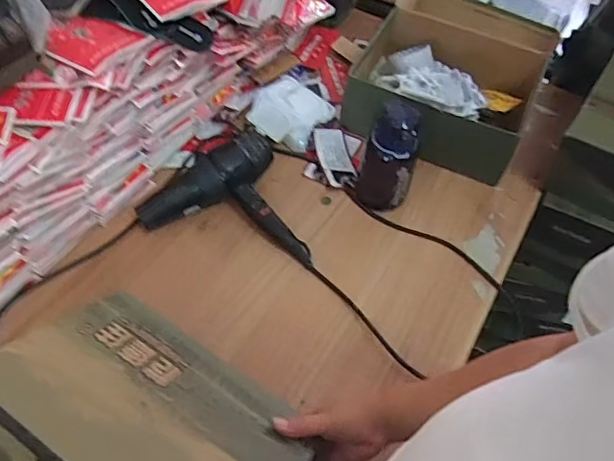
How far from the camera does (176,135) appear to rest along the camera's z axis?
36.83 inches

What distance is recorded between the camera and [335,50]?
111.1 centimetres

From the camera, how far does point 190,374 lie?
1.903ft

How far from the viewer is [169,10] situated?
0.779 m

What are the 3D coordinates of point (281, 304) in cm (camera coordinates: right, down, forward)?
(-3.9, 11.2, 78.3)

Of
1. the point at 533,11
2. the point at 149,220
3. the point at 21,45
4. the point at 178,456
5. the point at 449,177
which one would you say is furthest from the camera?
the point at 533,11

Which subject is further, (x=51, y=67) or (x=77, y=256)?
(x=77, y=256)

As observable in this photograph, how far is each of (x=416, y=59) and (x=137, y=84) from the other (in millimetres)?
526

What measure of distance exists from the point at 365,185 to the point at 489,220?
0.230 meters

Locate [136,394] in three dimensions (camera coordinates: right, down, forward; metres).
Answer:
(-0.174, 0.168, 0.534)

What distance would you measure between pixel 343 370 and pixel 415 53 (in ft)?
2.088

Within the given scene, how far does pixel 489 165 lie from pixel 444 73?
192mm

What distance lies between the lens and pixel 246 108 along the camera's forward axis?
99.3cm

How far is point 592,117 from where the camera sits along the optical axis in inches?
33.81

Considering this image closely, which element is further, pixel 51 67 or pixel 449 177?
pixel 449 177

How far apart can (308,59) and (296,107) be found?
21.8 centimetres

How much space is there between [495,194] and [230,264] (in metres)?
0.499

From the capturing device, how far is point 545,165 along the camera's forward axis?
1.071 m

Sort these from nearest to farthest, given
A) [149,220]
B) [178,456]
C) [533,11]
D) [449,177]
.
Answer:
[178,456]
[149,220]
[449,177]
[533,11]

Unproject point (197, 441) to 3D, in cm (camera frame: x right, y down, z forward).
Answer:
(-10.7, 20.6, 51.0)

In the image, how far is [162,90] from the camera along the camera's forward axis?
83.1 centimetres

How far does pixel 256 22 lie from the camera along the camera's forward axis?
0.953m

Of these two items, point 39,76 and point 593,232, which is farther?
point 593,232
